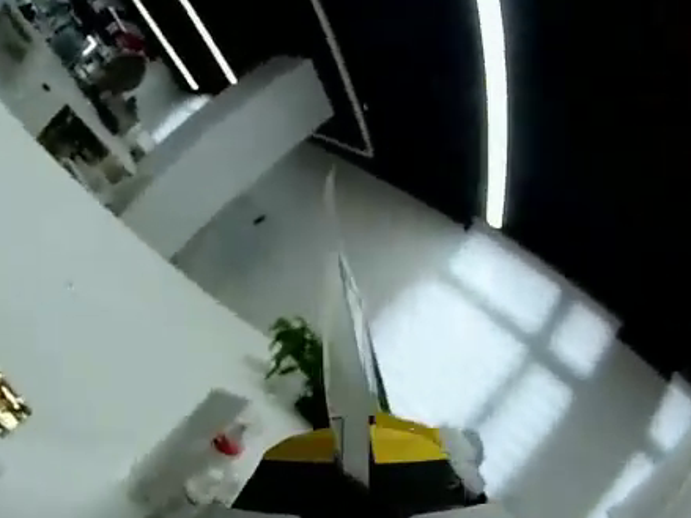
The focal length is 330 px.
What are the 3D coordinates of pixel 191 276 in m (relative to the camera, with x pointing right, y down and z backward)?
(-1.787, 0.186, -3.579)

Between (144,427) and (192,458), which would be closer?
(192,458)

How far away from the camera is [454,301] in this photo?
105.82 inches

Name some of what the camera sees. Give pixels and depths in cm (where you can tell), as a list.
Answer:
- thin dark card (342, 317)
- potted plant (296, 355): 110.2 cm
- red-capped product (221, 444): 29.6 cm
- clear storage box (191, 454)

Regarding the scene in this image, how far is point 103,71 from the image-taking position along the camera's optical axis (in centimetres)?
253.3

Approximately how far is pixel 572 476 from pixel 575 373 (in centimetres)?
82.4

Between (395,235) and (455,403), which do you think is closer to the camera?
(455,403)

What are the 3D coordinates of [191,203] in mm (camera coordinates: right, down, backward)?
(-1422, -521, -2830)

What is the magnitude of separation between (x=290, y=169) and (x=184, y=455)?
409.3 centimetres

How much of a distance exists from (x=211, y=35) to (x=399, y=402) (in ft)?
17.274

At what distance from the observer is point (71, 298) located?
0.424 m

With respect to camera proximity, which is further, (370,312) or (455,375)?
(370,312)

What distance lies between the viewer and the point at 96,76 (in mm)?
2506

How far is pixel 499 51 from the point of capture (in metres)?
1.366

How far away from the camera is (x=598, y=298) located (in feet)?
7.449

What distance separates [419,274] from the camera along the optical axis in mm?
2904

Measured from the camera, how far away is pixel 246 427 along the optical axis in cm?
31.3

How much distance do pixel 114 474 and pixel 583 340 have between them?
295.6 centimetres
